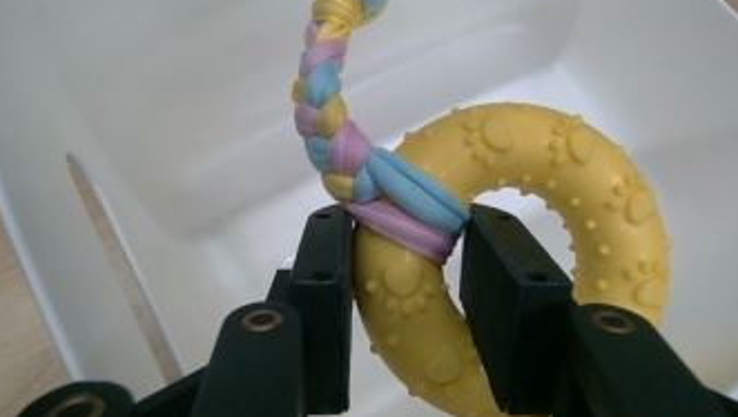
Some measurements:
depth reading for the surface at (377, 32) (millimetres):
254
the surface at (634, 192) depth (from camera) (millimetres):
85
depth at the surface at (237, 70) (millimetres):
219
the surface at (302, 331) distance from viewpoint (millimetres):
66
the surface at (244, 97) camera depth (millimetres):
234
far object the surface at (319, 302) vs the surface at (317, 197):
surface at (317, 197)
